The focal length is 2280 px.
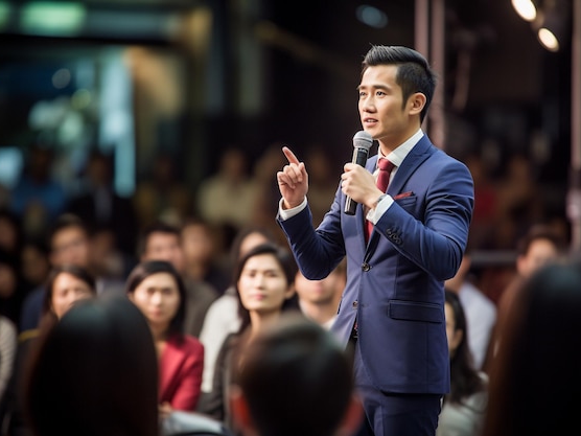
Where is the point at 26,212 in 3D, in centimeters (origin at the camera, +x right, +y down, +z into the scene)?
(-207, -4, 1791)

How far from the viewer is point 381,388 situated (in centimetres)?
637

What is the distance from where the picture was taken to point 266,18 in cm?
2078

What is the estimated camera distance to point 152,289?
403 inches

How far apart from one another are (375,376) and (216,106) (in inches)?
580

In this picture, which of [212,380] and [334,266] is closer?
[334,266]

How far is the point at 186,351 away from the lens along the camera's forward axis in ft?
32.8

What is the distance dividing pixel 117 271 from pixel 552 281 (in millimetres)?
12092

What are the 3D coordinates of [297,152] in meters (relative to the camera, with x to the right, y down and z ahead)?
(0.06, -0.58, 20.00)

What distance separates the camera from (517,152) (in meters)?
19.2

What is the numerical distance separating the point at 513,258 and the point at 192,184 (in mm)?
6062

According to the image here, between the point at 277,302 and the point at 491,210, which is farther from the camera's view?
the point at 491,210

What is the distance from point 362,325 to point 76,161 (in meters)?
15.1

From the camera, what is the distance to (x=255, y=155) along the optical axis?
2009cm

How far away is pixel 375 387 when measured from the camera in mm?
6402

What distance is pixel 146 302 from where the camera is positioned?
10174 millimetres

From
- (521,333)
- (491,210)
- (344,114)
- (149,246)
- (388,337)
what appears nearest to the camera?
(521,333)

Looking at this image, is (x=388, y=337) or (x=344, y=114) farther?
(x=344, y=114)

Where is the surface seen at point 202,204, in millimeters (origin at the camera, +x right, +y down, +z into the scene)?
(-738, -114, 19080)

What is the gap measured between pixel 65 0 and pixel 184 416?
1346cm

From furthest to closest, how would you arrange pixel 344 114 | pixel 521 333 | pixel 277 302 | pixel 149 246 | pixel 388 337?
pixel 344 114, pixel 149 246, pixel 277 302, pixel 388 337, pixel 521 333

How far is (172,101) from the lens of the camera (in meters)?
21.7

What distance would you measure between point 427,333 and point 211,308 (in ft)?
17.7
